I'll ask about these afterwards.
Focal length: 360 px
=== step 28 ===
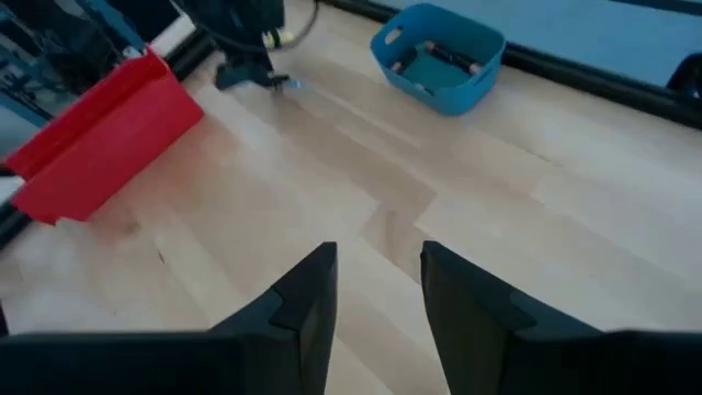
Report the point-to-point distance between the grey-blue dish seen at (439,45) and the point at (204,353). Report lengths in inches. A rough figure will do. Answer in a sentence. As the crow flies, the grey-blue dish seen at (439,45) to the point at (204,353) is 20 inches.
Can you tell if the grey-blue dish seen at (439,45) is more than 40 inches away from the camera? no
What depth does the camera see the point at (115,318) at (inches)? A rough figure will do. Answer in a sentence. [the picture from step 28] The z-distance from the camera to the point at (115,318) is 18 inches.
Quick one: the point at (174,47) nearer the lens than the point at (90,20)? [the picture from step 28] no
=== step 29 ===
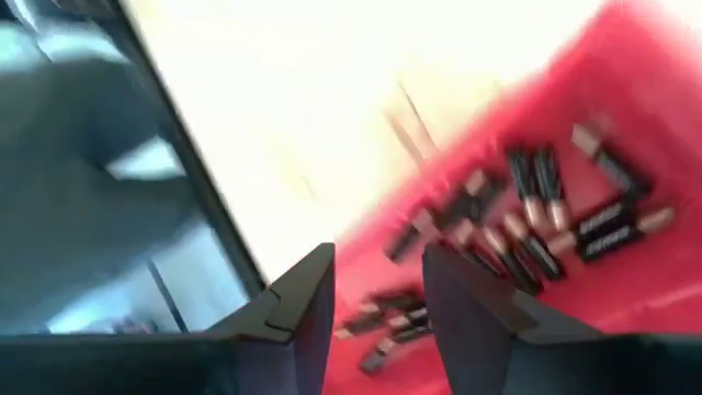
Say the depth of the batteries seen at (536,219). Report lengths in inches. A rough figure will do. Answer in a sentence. The distance from the camera to the batteries seen at (536,219) comes out to 7 inches.
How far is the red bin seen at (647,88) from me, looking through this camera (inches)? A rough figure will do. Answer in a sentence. The distance from the camera to the red bin seen at (647,88) is 6 inches.
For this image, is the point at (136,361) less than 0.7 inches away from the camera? no
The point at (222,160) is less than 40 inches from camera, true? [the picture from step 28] yes
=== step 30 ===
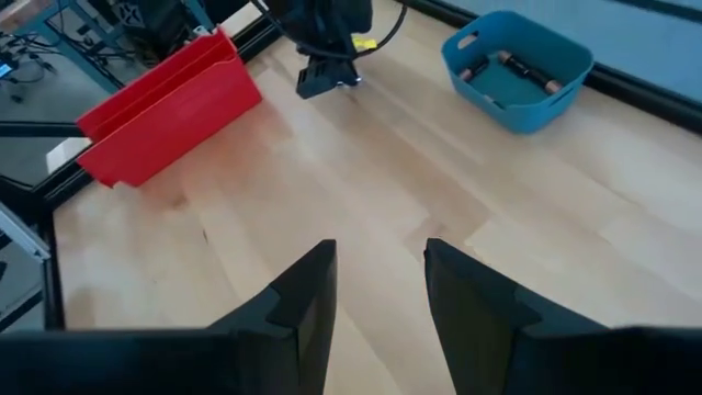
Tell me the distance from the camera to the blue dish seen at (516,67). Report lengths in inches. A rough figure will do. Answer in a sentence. The blue dish seen at (516,67) sits 18 inches from the camera.
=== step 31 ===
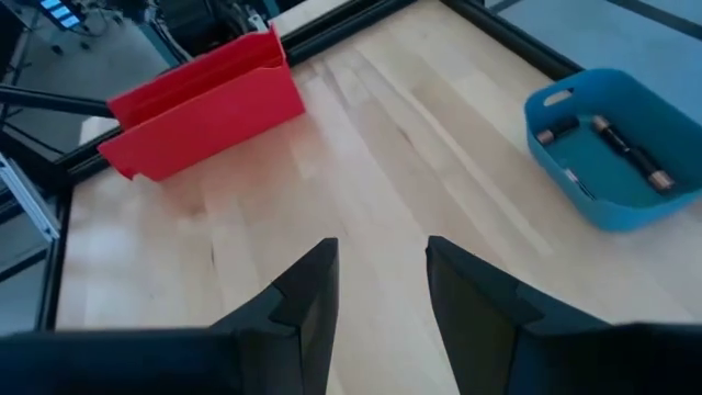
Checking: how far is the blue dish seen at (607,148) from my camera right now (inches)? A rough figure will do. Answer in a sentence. The range from the camera to the blue dish seen at (607,148) is 14 inches.
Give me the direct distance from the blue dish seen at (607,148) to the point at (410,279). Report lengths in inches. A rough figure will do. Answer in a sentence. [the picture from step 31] The distance of the blue dish seen at (607,148) from the point at (410,279) is about 10 inches.
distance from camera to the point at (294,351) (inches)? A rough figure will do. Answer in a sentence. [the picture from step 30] Relative to the camera, the point at (294,351) sits at a depth of 2 inches.
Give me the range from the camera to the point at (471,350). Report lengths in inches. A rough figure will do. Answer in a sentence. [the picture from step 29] The point at (471,350) lies at roughly 3 inches from the camera.
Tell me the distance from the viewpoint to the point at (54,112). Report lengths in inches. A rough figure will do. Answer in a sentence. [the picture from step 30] The point at (54,112) lies at roughly 102 inches from the camera.
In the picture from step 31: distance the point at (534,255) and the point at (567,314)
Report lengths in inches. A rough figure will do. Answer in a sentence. The distance of the point at (534,255) from the point at (567,314) is about 12 inches.
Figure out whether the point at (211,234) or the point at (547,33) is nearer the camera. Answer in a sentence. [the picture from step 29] Between the point at (211,234) and the point at (547,33), the nearer to the camera turns out to be the point at (547,33).
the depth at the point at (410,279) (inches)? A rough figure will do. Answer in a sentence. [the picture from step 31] Seen from the camera, the point at (410,279) lies at a depth of 14 inches.
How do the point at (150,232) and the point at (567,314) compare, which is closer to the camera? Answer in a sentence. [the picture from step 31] Checking the point at (150,232) against the point at (567,314), the one with less depth is the point at (567,314).
